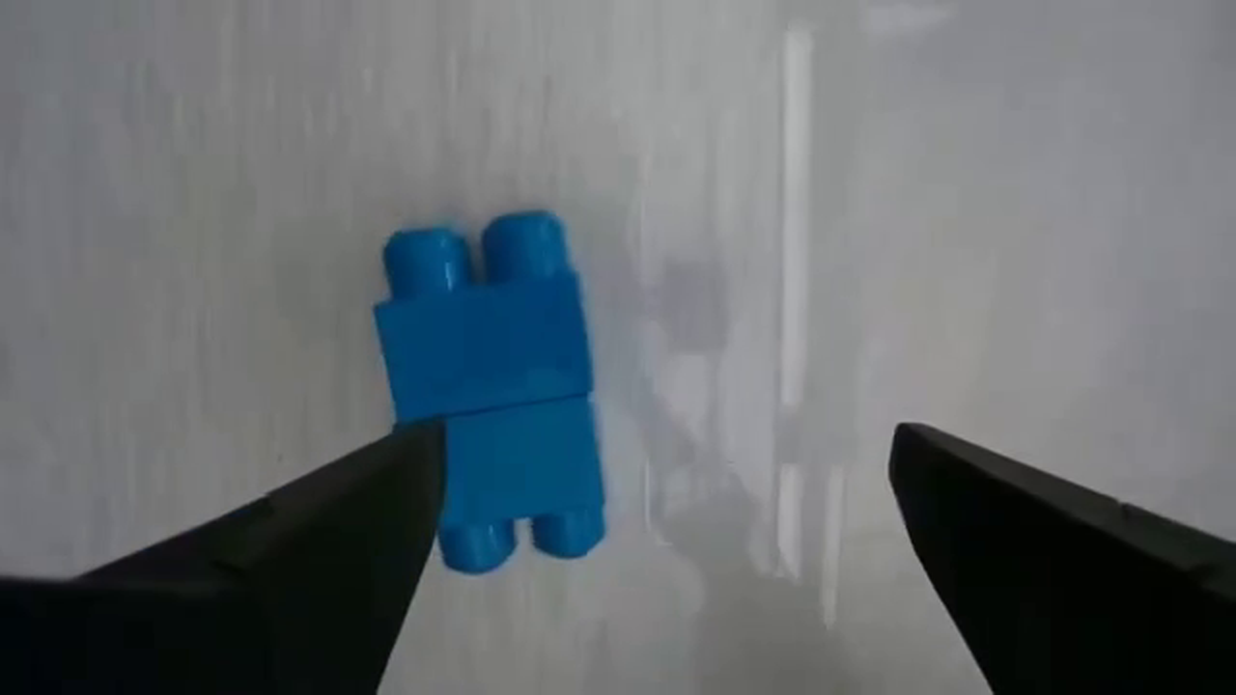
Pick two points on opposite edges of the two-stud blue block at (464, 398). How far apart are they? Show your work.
Physical size ≈ 6.3 cm
Edges: (396, 409), (590, 378)
Size in pixels = √((590 − 396)² + (409 − 378)²) = 196 px
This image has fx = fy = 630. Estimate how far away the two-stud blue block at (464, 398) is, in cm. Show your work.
Depth = focal length × physical size ÷ size in pixels = 630 × 6.3 ÷ 196 = 20.2 cm
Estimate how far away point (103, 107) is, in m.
0.217
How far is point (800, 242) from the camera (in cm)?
23.2
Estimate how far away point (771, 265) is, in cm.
23.3
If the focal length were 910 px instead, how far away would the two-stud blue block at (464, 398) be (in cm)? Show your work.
Depth = focal length × physical size ÷ size in pixels = 910 × 6.3 ÷ 196 = 29.2 cm
